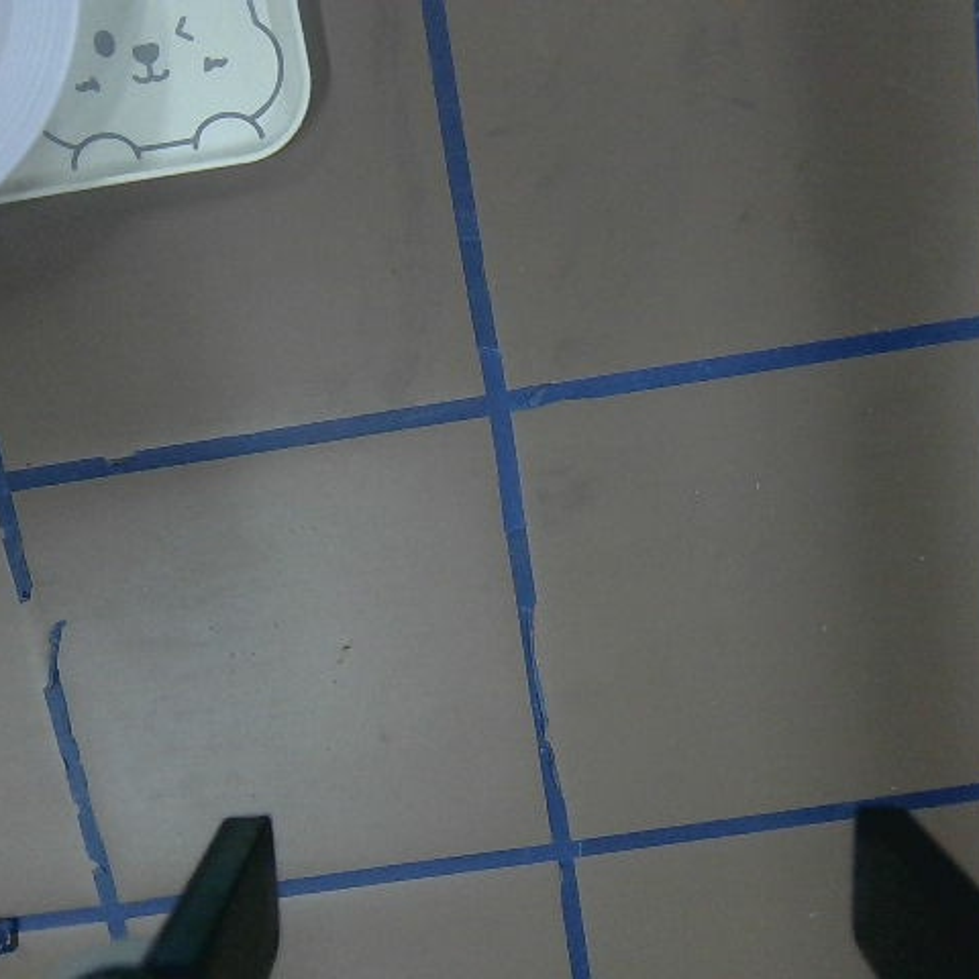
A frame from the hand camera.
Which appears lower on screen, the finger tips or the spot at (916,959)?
In the 2D image, the spot at (916,959) appears lower than the finger tips.
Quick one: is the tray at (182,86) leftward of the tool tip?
yes
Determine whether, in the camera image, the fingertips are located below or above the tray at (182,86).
In the camera image, the fingertips are below the tray at (182,86).
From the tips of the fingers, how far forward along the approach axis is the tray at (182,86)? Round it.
28 cm from the fingertips.
